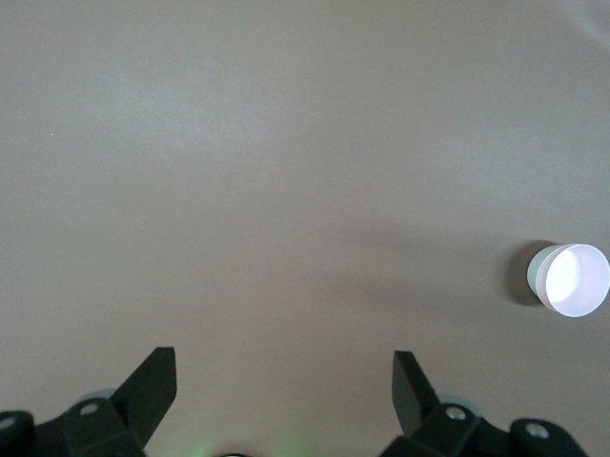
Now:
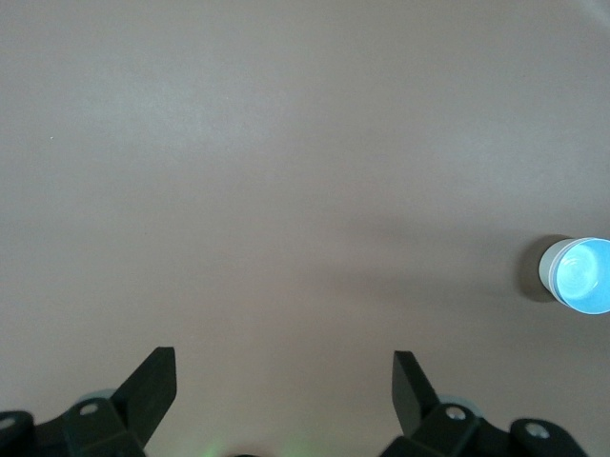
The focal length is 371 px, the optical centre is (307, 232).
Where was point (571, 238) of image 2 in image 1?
[558, 244]
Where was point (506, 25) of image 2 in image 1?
[498, 36]
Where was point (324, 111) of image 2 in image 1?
[320, 115]
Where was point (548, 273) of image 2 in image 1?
[535, 278]
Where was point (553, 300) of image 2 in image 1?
[540, 304]
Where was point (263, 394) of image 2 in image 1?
[255, 394]
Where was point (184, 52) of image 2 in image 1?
[184, 54]
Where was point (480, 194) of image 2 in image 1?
[471, 199]
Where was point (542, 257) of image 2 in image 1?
[531, 262]
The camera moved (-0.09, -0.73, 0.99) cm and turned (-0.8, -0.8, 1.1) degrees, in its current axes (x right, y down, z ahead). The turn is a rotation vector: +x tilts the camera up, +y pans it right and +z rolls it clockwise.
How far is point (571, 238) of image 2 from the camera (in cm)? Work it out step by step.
Same point in image 1: (558, 244)
Lens distortion: small
With the camera's turn undone = (558, 244) rotated by (0.8, 0.8, -1.1) degrees = (566, 234)
Shift in x = 566 − 571 = -5 px, too small to triangulate
Depth by eye ≈ 61.9 cm
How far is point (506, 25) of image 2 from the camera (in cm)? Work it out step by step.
Same point in image 1: (498, 36)
Lens distortion: small
With the camera's turn undone = (498, 36) rotated by (0.8, 0.8, -1.1) degrees = (502, 24)
Shift in x = 502 − 506 = -4 px, too small to triangulate
Depth by eye ≈ 56.4 cm
